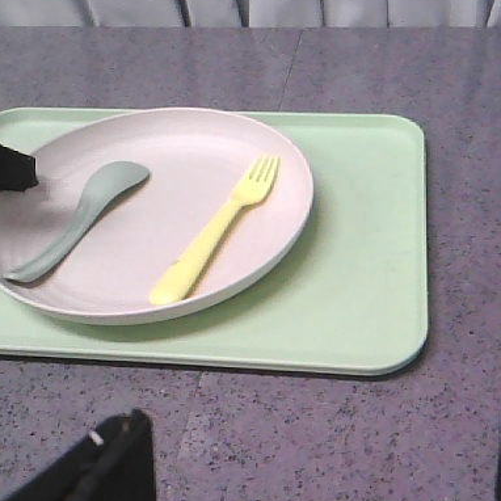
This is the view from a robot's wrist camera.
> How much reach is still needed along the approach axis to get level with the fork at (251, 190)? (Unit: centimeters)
around 36.7 cm
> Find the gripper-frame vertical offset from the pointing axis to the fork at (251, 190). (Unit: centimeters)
down by 3.4 cm
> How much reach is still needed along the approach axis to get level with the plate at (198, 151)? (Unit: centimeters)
around 41.7 cm
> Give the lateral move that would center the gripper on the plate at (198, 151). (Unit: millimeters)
left by 94 mm
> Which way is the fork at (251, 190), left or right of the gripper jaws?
left
